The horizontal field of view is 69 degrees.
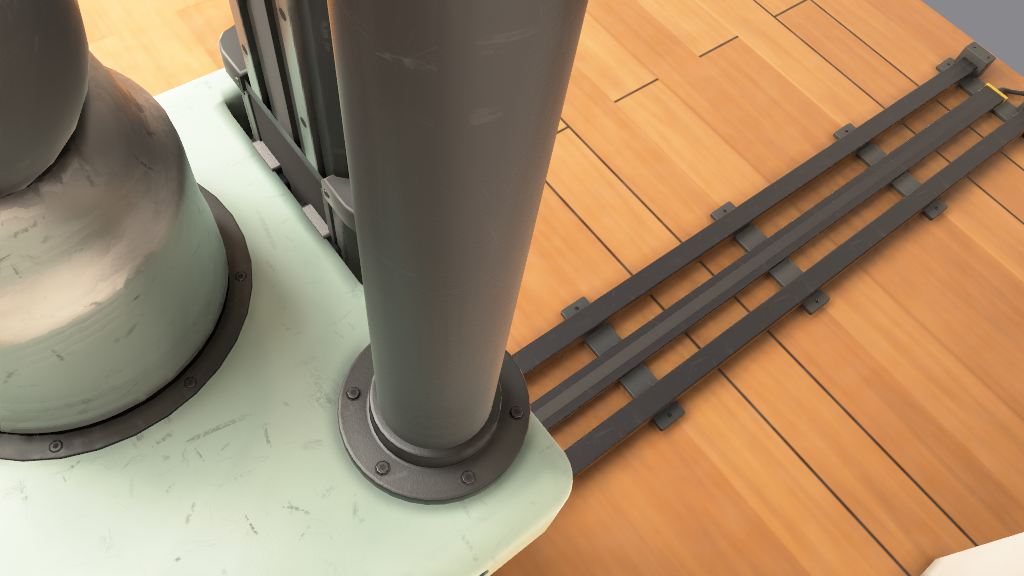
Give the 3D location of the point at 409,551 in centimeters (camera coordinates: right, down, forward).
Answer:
(-4.4, 11.3, 32.3)

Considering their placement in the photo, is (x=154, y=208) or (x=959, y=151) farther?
(x=959, y=151)

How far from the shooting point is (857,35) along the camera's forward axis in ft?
6.381

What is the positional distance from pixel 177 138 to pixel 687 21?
1.800 m

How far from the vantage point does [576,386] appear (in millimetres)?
1341

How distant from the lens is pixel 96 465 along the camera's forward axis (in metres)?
0.327

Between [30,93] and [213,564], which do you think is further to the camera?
[213,564]

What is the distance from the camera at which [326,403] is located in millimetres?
352

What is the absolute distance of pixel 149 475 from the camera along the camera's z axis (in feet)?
1.074

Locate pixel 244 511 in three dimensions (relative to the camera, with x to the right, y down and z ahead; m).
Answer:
(-0.115, 0.096, 0.324)

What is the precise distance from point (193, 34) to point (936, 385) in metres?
1.735

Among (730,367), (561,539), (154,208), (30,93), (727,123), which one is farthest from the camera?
(727,123)

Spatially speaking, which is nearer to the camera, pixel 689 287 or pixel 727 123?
pixel 689 287

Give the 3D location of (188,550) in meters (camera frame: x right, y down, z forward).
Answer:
(-0.135, 0.110, 0.314)

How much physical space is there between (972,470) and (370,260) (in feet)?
4.919

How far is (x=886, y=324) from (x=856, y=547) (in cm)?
46.6

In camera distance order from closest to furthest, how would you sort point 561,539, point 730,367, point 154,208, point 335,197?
point 154,208
point 335,197
point 561,539
point 730,367

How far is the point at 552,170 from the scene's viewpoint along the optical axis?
5.299ft

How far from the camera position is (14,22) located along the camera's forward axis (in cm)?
21.0

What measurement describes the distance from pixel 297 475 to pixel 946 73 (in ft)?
6.577

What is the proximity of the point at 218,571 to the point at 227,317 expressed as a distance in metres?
0.118

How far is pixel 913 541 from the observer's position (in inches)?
51.04

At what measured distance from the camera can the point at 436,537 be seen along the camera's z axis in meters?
0.328
